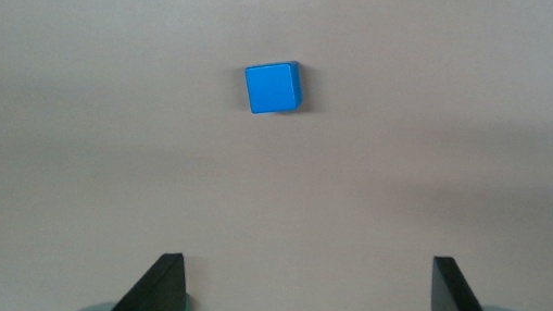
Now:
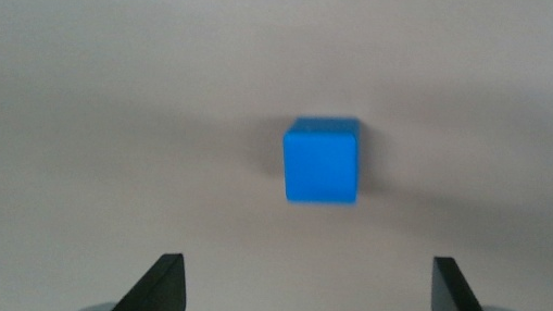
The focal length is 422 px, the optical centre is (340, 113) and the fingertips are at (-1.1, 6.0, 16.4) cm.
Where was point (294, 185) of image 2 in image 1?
[256, 100]
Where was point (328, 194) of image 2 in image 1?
[279, 104]
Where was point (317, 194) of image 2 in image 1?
[272, 105]
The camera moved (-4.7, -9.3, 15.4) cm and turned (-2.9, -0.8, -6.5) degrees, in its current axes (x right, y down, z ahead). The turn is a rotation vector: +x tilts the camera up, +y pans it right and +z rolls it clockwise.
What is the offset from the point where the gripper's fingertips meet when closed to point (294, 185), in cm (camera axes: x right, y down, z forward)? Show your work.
Match in image 1: (256, 100)
Lens distortion: small
With the camera's turn undone = (256, 100) rotated by (2.9, 0.8, 6.5) degrees = (265, 70)
Disparity in y = 70 - 185 = -115 px
Pixels from centre = 70 - 113 = -43 px
Depth = (focal length × move down - pixels from centre × move ahead) / disparity = (422 × (-9.3) - (-43) × 15.4) / (-115) = (-3924.6 - (-662.2)) / (-115) = -3262.4 / (-115) = 28.4 cm
Right of the camera = (x - centre x) × depth / focal length = (294 - 340) × 28.4 / 422 = -3.1 cm
Down from the camera = (y - centre y) × depth / focal length = (185 - 113) × 28.4 / 422 = 4.8 cm
Offset = (right, down, depth) - fingertips = (-3.1, 4.8, 28.4) - (-1.1, 6.0, 16.4) = (-2.0, -1.2, 12.0) cm
If I closed now, would that point be between the fingertips? no
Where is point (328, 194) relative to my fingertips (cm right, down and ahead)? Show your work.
Match in image 1: (279, 104)
Lens distortion: small
With the camera's turn undone = (279, 104) rotated by (2.9, 0.8, 6.5) degrees = (287, 76)
Disparity in y = 76 - 194 = -118 px
Pixels from centre = 76 - 113 = -37 px
Depth = (focal length × move down - pixels from centre × move ahead) / disparity = (422 × (-9.3) - (-37) × 15.4) / (-118) = (-3924.6 - (-569.8)) / (-118) = -3354.8 / (-118) = 28.4 cm
Right of the camera = (x - centre x) × depth / focal length = (328 - 340) × 28.4 / 422 = -0.8 cm
Down from the camera = (y - centre y) × depth / focal length = (194 - 113) × 28.4 / 422 = 5.5 cm
Offset = (right, down, depth) - fingertips = (-0.8, 5.5, 28.4) - (-1.1, 6.0, 16.4) = (0.3, -0.5, 12.0) cm
If I closed now, would that point be between the fingertips? no
